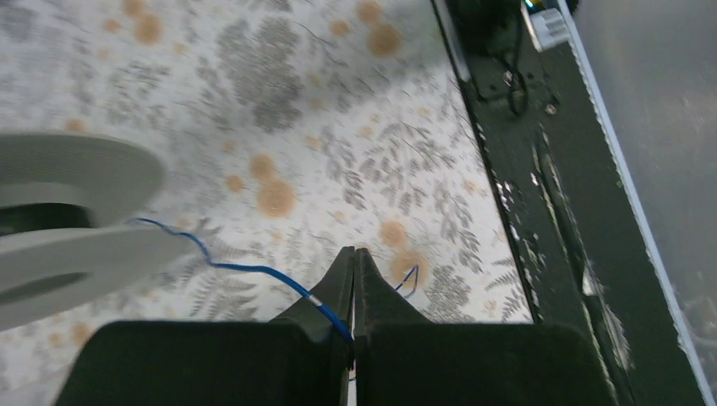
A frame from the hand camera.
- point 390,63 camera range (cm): 41.7
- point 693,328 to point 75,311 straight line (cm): 69.3
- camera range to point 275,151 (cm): 42.9
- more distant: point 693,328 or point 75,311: point 75,311
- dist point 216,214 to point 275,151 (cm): 10.4
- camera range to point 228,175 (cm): 43.5
